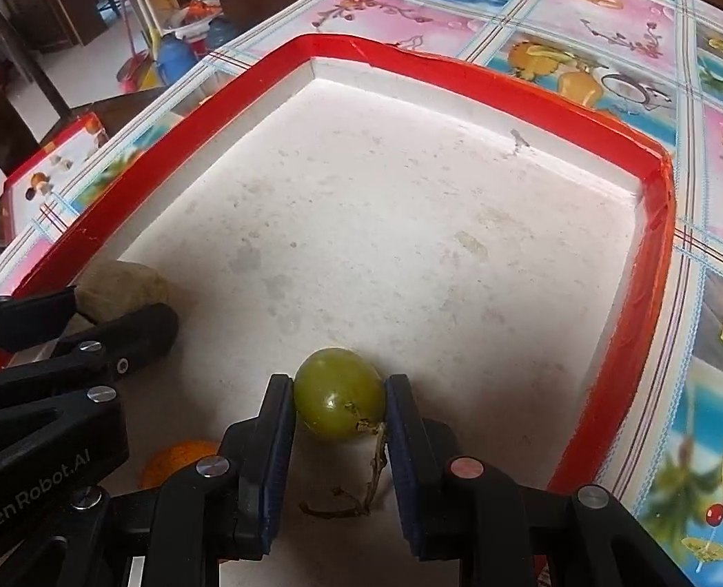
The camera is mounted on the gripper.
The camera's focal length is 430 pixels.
What's the depth of point (571, 91) in this frame? [mm] No need to be exact. Leave out the unit. 200
Compute the norm of the vector from point (52, 103) to point (240, 475). [mm] No need to be exact. Leave out the unit. 1089
Looking at this photo, what's the depth of point (52, 103)? [mm] No need to be exact. Leave out the unit. 740
Find the distance between point (287, 330) and the camera. [mm] No need to be exact. Leave out the unit. 144
What's the camera's distance to point (240, 475)? [mm] No need to be exact. Leave out the unit. 75
Point (451, 554) nearer to the lens than point (649, 8)? Return a boolean. true
how far away is point (649, 8) from point (571, 91)
[mm] No need to be exact. Leave out the unit. 198
